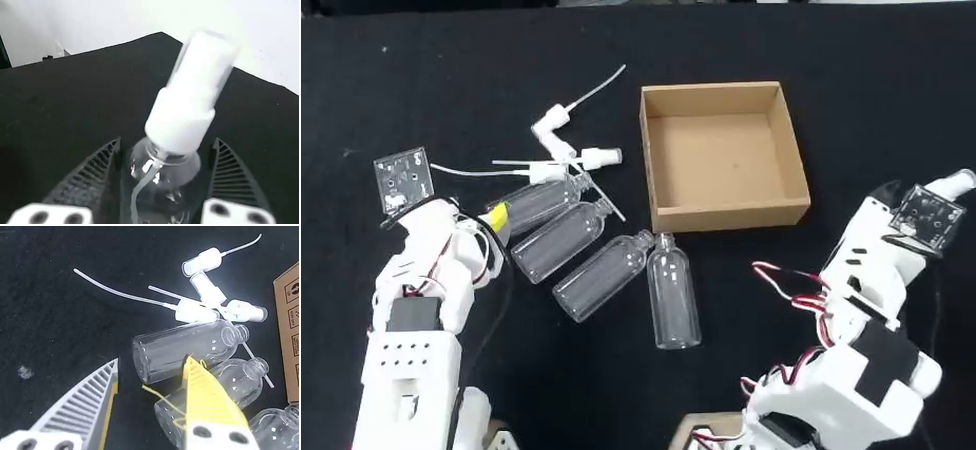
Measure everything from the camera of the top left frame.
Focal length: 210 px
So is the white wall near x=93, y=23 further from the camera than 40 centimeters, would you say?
Yes.
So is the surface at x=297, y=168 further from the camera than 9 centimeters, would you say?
Yes.
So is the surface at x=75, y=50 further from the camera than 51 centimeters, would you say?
Yes.
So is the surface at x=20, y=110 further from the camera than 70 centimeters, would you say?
No.
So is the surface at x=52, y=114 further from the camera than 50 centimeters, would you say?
No.
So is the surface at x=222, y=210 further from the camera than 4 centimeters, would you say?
Yes.
